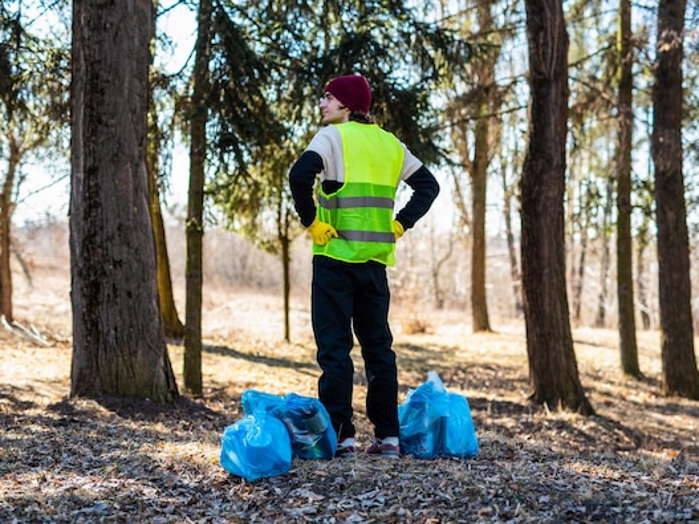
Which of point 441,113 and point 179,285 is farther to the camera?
point 179,285

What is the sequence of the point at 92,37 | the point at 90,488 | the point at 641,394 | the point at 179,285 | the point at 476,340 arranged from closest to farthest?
the point at 90,488 → the point at 92,37 → the point at 641,394 → the point at 476,340 → the point at 179,285

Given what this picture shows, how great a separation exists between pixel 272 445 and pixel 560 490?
1489 millimetres

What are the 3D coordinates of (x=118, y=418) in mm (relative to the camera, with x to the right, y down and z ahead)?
(-1884, 1278, 6429)

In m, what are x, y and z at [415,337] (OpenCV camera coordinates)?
(1.61, 1.84, 19.05)

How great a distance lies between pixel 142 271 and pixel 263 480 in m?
3.36

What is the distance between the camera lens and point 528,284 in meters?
8.78

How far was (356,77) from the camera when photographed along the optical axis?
4604mm

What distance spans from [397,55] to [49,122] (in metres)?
4.30

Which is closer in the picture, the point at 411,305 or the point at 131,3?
the point at 131,3

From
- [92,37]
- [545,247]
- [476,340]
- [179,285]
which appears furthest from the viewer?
[179,285]

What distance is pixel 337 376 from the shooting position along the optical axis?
453cm

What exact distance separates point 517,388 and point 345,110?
7.68 m

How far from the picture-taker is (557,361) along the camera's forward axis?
882cm

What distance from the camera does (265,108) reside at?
31.2 ft

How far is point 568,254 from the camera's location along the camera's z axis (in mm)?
35315

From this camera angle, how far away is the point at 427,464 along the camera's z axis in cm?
452

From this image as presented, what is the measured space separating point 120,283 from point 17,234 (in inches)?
606

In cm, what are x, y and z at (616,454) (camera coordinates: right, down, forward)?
(208, 150, 610)

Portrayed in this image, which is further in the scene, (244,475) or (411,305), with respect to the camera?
(411,305)

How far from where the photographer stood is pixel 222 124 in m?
9.00

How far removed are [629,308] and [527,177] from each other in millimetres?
5140

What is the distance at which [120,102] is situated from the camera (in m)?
6.85
